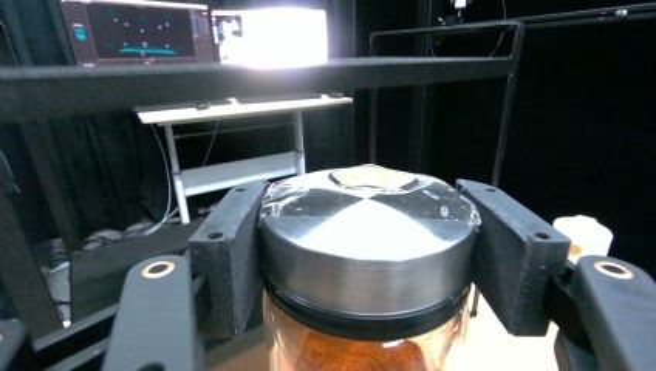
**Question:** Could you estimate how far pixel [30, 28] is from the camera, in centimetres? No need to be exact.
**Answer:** Pixel [30, 28] sits about 146 cm away.

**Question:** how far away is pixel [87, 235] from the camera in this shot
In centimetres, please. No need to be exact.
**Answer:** Around 180 cm.

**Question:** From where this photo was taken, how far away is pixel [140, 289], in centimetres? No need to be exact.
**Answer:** It's 6 cm away.

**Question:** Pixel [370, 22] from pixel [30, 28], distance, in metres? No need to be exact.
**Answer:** I get 1.52 m.

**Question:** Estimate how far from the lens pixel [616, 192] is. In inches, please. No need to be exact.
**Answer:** It's 37 in away.

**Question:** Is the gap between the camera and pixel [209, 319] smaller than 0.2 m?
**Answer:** yes

